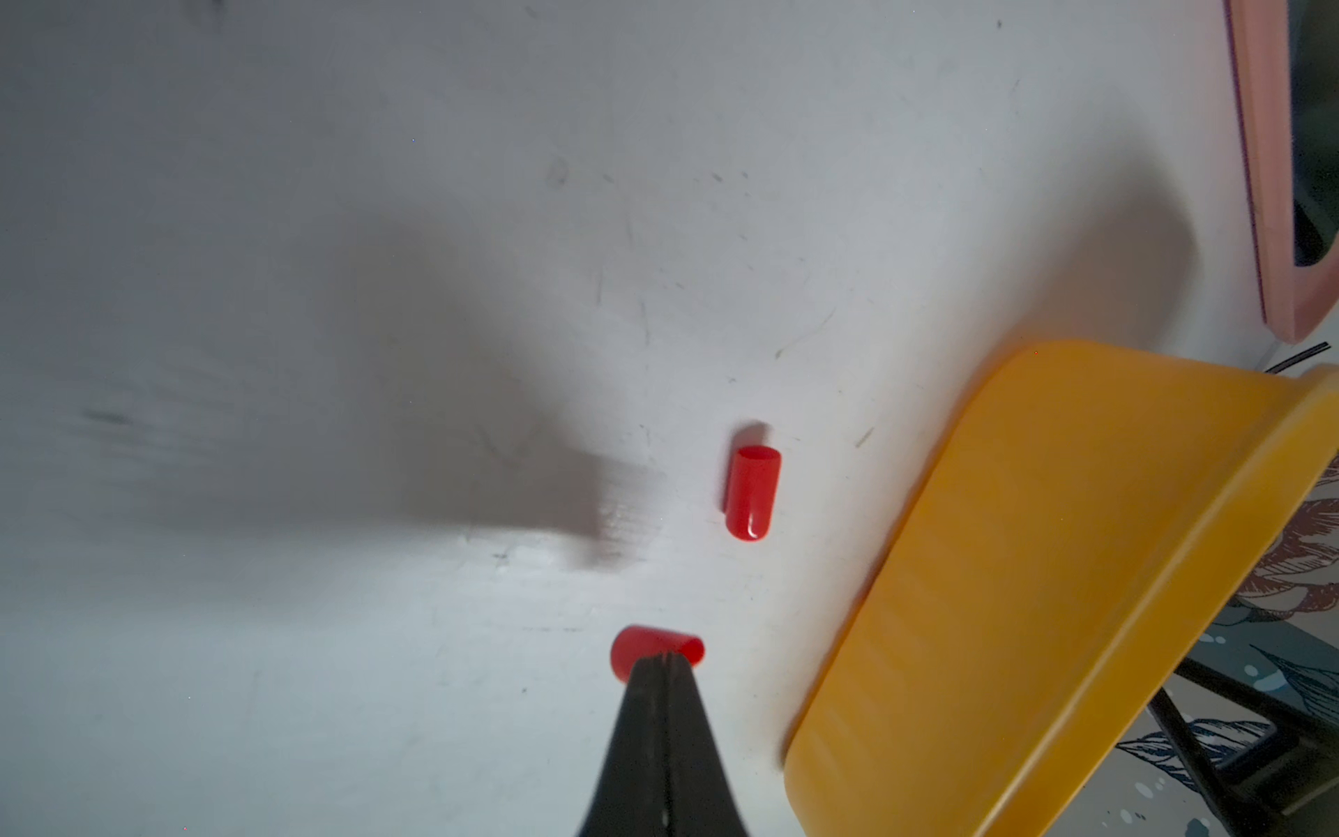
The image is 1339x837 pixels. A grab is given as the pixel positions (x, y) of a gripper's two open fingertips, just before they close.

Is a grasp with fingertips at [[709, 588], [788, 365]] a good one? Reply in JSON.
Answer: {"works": true}

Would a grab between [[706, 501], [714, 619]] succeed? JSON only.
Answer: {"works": false, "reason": "slips"}

